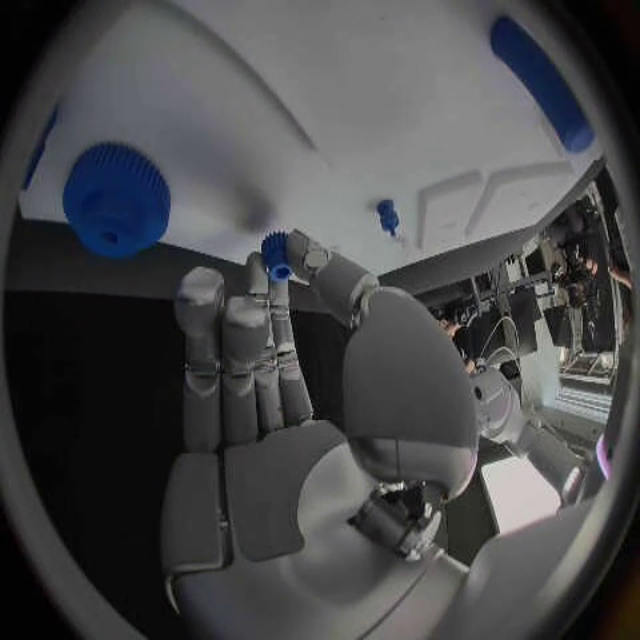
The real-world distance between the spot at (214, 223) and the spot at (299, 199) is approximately 58mm.
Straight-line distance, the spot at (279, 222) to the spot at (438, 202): 120mm.
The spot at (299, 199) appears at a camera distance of 104mm.
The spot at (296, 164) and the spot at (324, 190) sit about 25mm from each other.
